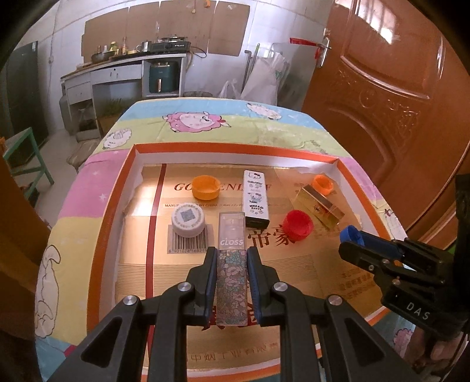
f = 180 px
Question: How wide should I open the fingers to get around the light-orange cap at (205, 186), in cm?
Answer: Just about 3.0 centimetres.

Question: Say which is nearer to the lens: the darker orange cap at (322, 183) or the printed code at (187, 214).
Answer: Going with the printed code.

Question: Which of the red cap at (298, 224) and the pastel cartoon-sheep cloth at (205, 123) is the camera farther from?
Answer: I'd go with the pastel cartoon-sheep cloth.

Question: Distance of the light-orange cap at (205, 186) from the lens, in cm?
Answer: Estimated at 18.7 centimetres.

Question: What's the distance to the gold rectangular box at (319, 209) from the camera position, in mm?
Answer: 188 millimetres, roughly.

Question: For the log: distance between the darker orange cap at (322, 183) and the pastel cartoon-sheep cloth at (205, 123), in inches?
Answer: It's about 9.2 inches.

